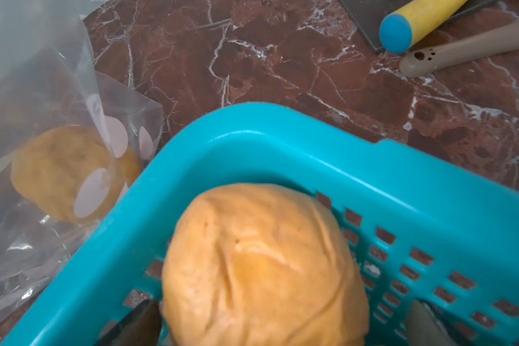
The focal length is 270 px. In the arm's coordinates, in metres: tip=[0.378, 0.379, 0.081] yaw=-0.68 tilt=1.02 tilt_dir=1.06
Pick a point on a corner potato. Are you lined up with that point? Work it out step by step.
Corner potato: at (263, 269)
Going straight down, the gripper lands at: (282, 311)
Gap right in the image ≈ 0.004 m
Gap up in the image ≈ 0.007 m
Image right, in the arm's axes = (cos(yaw), sin(yaw)) = (cos(-0.68), sin(-0.68)) = (0.778, -0.629)
Image up, in the arm's axes = (-sin(yaw), cos(yaw)) = (0.629, 0.778)
Move = gap right × image right + gap up × image up = 0.004 × (0.778, -0.629) + 0.007 × (0.629, 0.778) = (0.008, 0.003) m
Goal = tip + move = (0.378, 0.379) + (0.008, 0.003) = (0.386, 0.382) m
Distance to move = √(0.008² + 0.003²) = 0.009 m
Lined up (within 0.02 m)? 0.009 < 0.02, so yes
